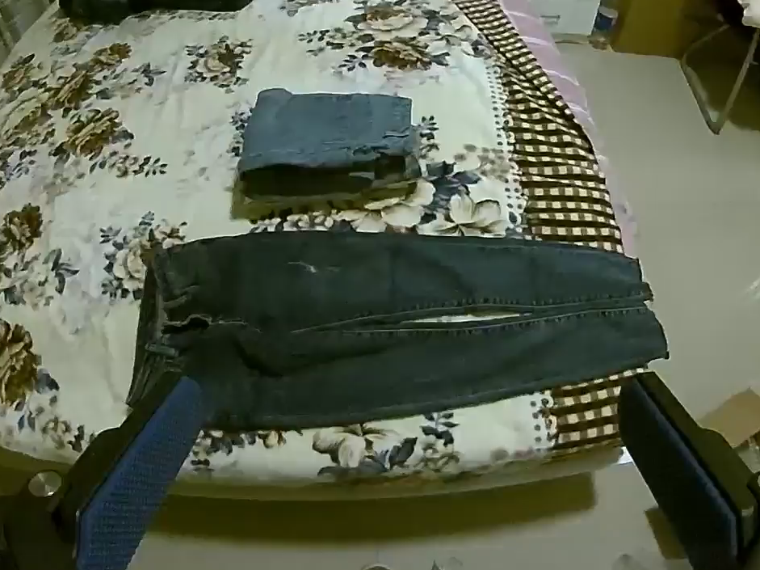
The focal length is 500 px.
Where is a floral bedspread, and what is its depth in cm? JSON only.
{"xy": [100, 148], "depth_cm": 98.2}
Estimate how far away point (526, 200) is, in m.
0.905
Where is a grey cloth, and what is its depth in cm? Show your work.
Pixel: (321, 145)
Edges: (243, 144), (417, 155)
Size in the image = √((417 − 243)² + (155 − 144)²) = 174 px
Actual size ≈ 30.6 cm
Distance from the camera = focal length × actual size ÷ size in the image = 500 × 30.6 ÷ 174 = 87.9 cm
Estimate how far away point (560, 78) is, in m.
1.124
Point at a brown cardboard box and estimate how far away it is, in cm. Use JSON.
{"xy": [670, 2], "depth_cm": 178.7}
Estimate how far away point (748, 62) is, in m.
1.497
